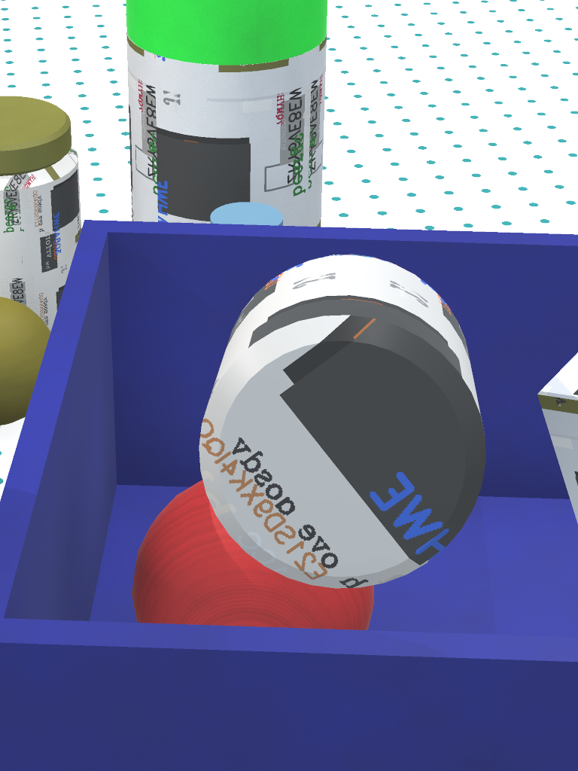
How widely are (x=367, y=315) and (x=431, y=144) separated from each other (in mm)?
587

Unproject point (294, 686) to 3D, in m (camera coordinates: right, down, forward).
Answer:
(0.002, 0.080, 0.471)

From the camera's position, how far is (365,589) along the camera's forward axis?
1.953ft

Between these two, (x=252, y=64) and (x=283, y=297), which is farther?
(x=252, y=64)

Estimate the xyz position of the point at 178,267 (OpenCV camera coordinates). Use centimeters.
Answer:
(-4.3, -4.6, 68.9)

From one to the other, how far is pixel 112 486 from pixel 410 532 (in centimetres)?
24.2

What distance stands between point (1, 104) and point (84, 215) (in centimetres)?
14.7

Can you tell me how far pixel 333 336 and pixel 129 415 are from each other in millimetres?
243

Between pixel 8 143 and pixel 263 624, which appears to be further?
pixel 8 143

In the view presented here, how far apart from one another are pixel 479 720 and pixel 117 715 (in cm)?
9.8

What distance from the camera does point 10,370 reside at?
29.60 inches

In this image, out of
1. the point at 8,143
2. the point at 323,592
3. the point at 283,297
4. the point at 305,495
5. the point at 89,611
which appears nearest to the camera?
the point at 305,495

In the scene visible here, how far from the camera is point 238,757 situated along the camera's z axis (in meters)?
0.485

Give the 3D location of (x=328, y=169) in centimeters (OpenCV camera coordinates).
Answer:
(2.3, -12.6, 103.4)

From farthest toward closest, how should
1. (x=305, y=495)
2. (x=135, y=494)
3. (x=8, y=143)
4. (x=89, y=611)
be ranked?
1. (x=8, y=143)
2. (x=135, y=494)
3. (x=89, y=611)
4. (x=305, y=495)

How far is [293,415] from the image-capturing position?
501 mm

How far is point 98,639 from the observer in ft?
1.537

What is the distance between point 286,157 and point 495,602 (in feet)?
0.726

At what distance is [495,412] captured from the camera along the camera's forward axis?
0.718m

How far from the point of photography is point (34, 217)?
0.810 m

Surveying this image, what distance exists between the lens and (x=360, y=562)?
1.678ft

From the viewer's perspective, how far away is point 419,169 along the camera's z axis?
1.037 metres
